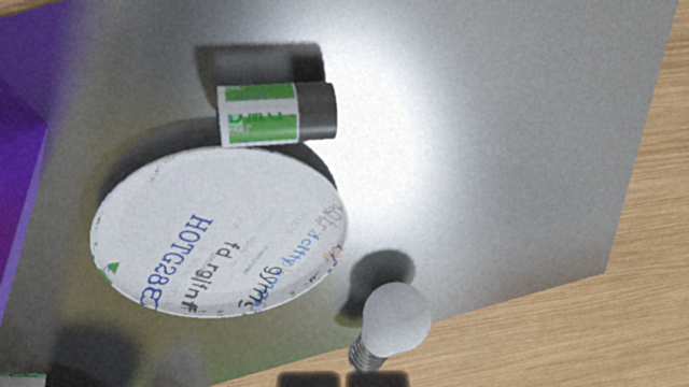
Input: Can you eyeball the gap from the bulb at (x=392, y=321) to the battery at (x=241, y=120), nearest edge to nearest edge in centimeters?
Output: 13.6
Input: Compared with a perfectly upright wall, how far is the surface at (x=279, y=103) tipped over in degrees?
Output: 35
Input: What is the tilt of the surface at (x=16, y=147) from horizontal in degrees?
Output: 90
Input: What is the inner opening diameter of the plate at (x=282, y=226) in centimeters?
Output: 13.2
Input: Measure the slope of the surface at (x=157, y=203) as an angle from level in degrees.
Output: 0
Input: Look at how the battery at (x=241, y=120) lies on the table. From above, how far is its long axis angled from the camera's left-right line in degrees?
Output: 4
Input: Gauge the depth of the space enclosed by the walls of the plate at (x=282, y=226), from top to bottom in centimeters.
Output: 0.9
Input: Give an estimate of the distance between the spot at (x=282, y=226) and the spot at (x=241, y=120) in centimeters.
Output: 9.5
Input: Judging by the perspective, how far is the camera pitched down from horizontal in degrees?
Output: 44
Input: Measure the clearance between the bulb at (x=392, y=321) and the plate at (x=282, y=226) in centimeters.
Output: 4.0
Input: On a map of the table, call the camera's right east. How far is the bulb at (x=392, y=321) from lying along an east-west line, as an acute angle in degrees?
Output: 66
